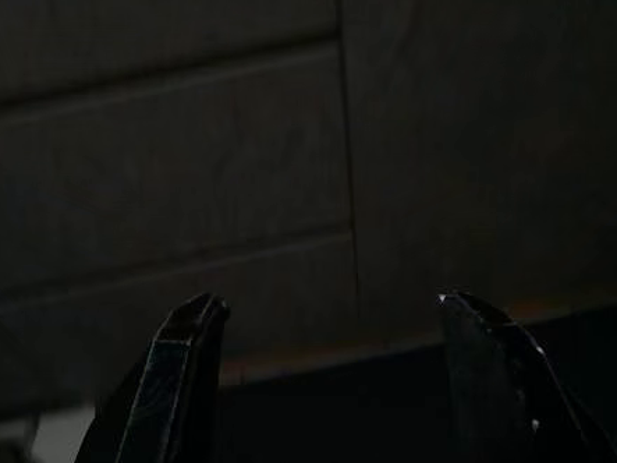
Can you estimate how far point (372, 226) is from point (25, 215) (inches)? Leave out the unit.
17
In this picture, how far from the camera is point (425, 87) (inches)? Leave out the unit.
24
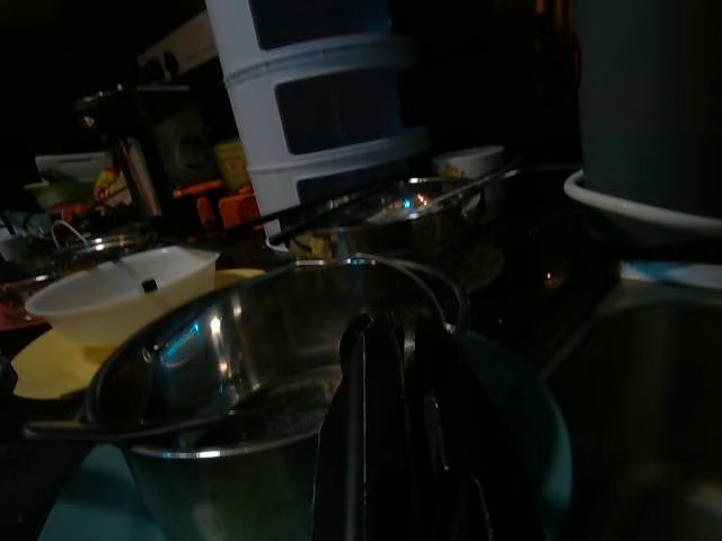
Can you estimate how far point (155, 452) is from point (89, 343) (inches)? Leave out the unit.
10
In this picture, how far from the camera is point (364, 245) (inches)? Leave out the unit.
13
